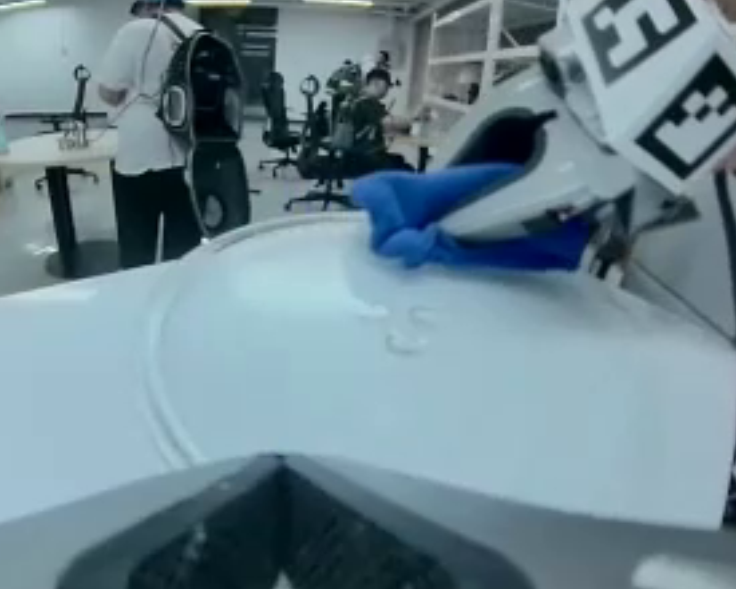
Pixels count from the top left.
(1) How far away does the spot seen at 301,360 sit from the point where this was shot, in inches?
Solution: 6.7
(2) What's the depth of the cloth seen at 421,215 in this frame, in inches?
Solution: 9.5
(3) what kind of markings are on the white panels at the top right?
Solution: They have black and white square fiducial-style markers on them.
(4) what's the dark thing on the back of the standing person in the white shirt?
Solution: a backpack
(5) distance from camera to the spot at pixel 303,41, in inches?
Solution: 173.0
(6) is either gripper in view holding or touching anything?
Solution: The gripper at the upper right has a blue cloth, which is against the white surface.
